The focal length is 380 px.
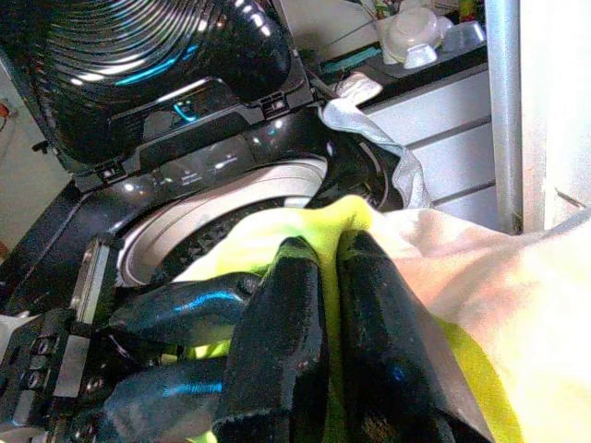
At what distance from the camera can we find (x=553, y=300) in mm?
83

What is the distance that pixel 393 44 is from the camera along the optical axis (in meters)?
1.043

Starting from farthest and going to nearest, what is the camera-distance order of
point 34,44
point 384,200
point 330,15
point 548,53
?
point 330,15, point 34,44, point 384,200, point 548,53

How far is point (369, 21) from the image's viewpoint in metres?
1.116

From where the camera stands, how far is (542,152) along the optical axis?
278 millimetres

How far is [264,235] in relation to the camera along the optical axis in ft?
0.390

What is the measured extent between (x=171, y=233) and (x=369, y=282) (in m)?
0.661

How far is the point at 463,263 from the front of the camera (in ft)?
0.348

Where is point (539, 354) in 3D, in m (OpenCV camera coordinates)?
(0.051, 0.029, 0.076)

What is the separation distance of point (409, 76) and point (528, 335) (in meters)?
0.693

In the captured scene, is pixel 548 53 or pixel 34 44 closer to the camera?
pixel 548 53

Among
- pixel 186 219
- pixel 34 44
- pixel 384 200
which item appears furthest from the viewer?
pixel 186 219

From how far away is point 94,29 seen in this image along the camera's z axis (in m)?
0.532

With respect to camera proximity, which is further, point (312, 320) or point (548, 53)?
point (548, 53)

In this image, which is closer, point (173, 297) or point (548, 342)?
point (548, 342)

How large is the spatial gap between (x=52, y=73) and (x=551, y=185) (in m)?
0.643

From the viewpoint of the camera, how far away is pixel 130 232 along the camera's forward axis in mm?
652

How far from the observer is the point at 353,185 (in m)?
0.413

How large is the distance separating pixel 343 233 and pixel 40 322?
0.465 feet

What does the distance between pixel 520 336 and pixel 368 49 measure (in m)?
1.221

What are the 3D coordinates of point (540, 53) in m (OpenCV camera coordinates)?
(0.165, -0.108, 0.246)

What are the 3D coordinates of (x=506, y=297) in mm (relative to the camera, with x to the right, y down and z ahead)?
(49, 19, 85)

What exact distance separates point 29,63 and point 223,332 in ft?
1.992
